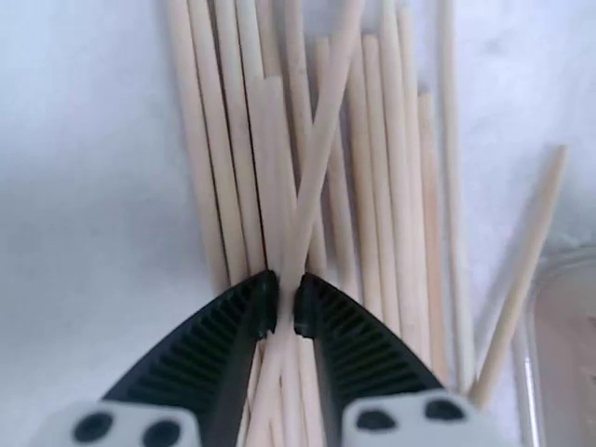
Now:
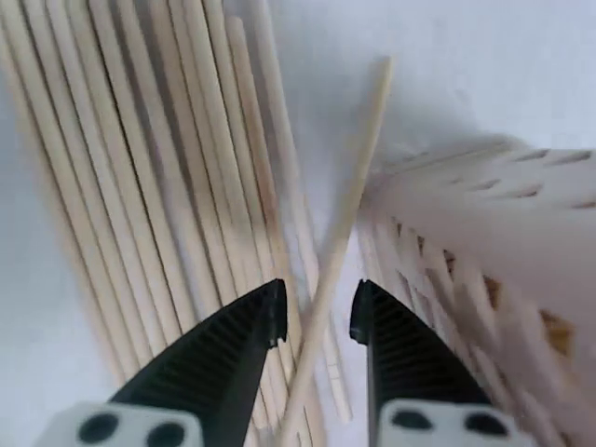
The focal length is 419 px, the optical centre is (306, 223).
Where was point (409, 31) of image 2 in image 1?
[585, 124]
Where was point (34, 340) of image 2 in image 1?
hidden
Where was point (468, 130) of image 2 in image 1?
out of view
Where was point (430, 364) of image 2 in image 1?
on the gripper
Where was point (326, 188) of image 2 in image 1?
[488, 274]
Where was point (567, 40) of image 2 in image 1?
out of view
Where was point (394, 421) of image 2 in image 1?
on the gripper
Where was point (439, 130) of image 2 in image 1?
out of view
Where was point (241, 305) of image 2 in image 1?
on the gripper
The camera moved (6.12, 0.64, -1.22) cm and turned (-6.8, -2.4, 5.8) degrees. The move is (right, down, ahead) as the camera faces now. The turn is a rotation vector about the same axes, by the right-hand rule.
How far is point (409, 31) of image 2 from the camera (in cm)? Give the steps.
Match in image 1: (585, 124)
Lens distortion: small
Corrected for the turn = (585, 124) rotated by (6.8, 2.4, -5.8) degrees = (608, 35)
Disparity in x = 608 - 409 = 199 px
Pixels from centre = 608 - 306 = 302 px
Depth = (focal length × move right - pixels from centre × move ahead) / disparity = (419 × 6.12 - 302 × (-1.22)) / 199 = (2564.28 - (-368.44)) / 199 = 2932.72 / 199 = 14.7 cm
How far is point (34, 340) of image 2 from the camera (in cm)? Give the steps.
Match in image 1: hidden, so can't triangulate
Depth ≈ 14.7 cm
